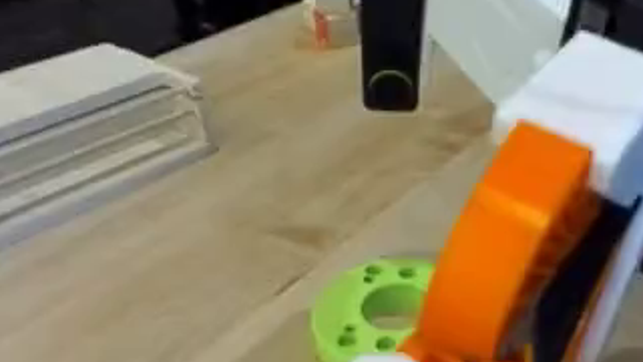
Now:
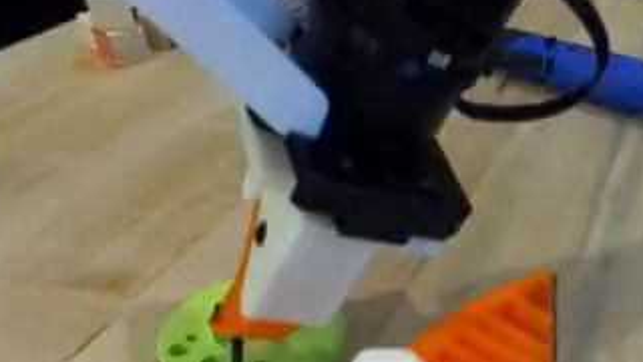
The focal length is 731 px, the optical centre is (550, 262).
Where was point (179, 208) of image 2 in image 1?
[372, 178]
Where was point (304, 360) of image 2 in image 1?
hidden
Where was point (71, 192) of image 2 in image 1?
[284, 154]
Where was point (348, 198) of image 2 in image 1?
hidden
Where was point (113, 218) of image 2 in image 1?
[316, 180]
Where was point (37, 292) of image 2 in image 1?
[251, 237]
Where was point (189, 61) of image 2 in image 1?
hidden
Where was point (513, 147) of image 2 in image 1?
out of view
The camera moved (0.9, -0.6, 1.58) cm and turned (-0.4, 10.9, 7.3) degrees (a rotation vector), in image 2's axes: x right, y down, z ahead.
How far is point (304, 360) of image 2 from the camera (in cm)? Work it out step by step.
Same point in image 1: hidden, so can't triangulate
Depth by eye ≈ 35.2 cm
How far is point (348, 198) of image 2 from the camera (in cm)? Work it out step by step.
Same point in image 1: hidden, so can't triangulate
Depth by eye ≈ 23.3 cm
